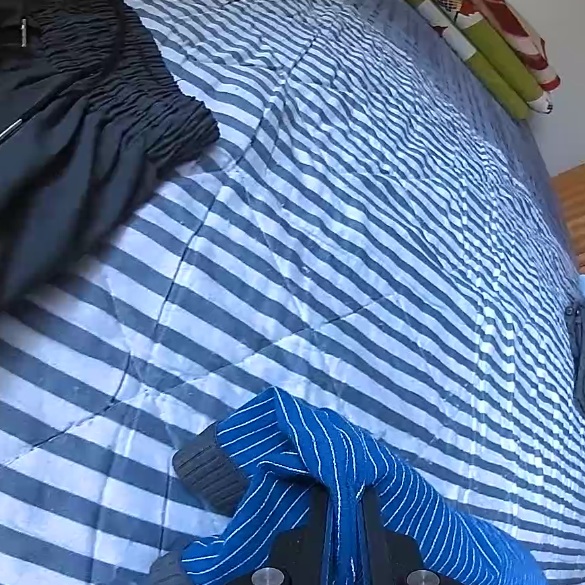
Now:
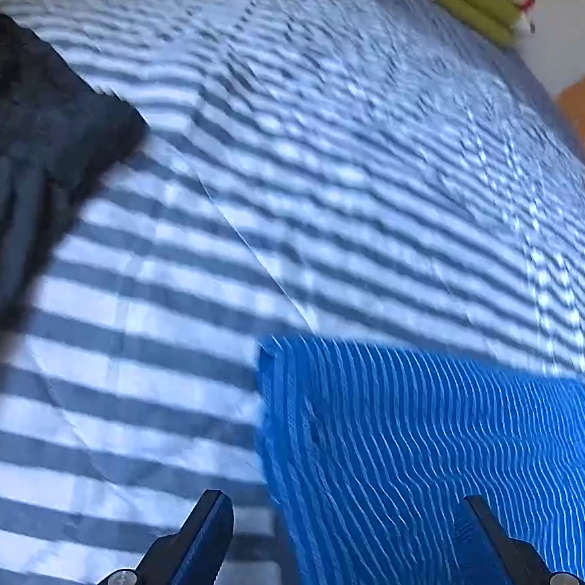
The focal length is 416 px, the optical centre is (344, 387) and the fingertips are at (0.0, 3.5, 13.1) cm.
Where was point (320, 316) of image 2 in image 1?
[310, 313]
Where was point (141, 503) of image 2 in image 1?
[162, 404]
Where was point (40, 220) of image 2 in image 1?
[135, 183]
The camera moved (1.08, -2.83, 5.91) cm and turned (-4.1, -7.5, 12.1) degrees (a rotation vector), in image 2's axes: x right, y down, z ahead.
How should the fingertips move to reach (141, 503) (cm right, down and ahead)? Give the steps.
Same point in image 1: (162, 404)
Lens distortion: too large to triangulate
Depth ≈ 11.9 cm
Right of the camera ≈ -6.5 cm
Down from the camera ≈ 3.7 cm
From the fingertips = (right, down, depth) - fingertips = (-6.5, 3.7, 11.9) - (0.0, 3.5, 13.1) = (-6.5, 0.2, -1.2) cm
Between the fingers? no
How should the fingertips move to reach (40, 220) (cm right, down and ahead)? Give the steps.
Same point in image 1: (135, 183)
Lens distortion: too large to triangulate
Depth ≈ 11.2 cm
Right of the camera ≈ -11.0 cm
Down from the camera ≈ -6.1 cm
From the fingertips = (right, down, depth) - fingertips = (-11.0, -6.1, 11.2) - (0.0, 3.5, 13.1) = (-11.0, -9.6, -1.9) cm
Between the fingers? no
